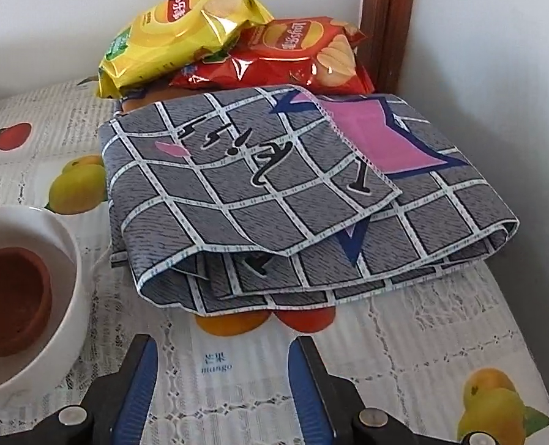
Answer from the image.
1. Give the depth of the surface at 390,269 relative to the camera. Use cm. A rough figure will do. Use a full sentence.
The distance between the lens and the surface at 390,269 is 22 cm.
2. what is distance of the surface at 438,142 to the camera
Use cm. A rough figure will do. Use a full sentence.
From the viewpoint of this photo, the surface at 438,142 is 28 cm away.
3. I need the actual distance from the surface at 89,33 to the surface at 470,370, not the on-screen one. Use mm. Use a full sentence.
distance from the surface at 89,33 to the surface at 470,370 is roughly 529 mm
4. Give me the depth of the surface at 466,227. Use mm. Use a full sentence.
From where the picture was taken, the surface at 466,227 is about 218 mm away.
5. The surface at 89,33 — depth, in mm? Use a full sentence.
From the viewpoint of this photo, the surface at 89,33 is 401 mm away.
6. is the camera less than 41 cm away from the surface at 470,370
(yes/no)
Yes.
